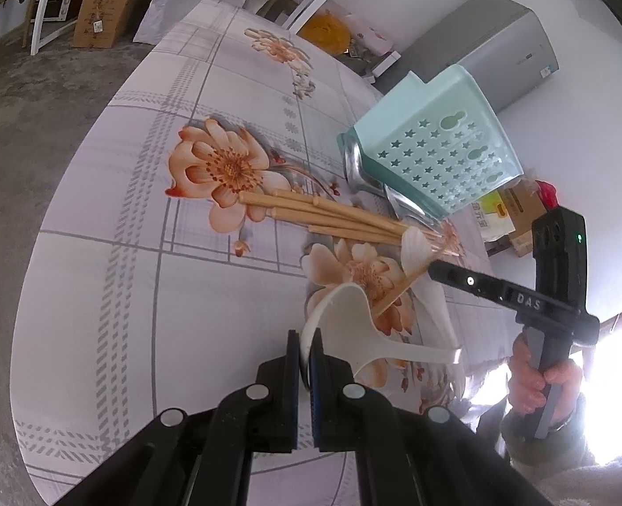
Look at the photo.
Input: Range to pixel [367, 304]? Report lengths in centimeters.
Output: I'd estimate 15.5 centimeters.
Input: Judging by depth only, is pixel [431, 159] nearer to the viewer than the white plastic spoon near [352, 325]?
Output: No.
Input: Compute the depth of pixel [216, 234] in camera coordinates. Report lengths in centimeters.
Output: The camera is 13.2 centimeters from pixel [216, 234].
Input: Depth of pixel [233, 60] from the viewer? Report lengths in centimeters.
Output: Roughly 22.5 centimeters.
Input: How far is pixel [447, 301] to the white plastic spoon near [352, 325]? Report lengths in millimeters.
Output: 171 millimeters
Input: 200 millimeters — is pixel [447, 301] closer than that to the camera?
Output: No.
